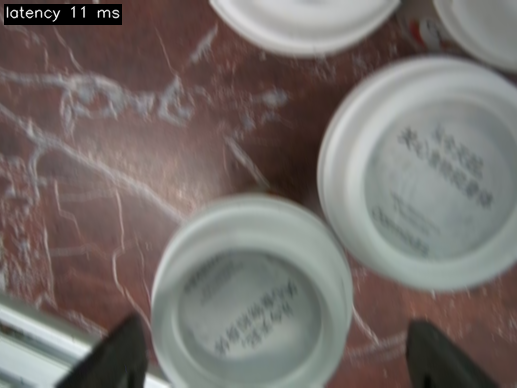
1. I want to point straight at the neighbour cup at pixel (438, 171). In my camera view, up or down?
up
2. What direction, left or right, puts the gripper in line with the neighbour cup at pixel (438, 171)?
right
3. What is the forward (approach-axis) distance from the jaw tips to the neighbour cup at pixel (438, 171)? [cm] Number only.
3
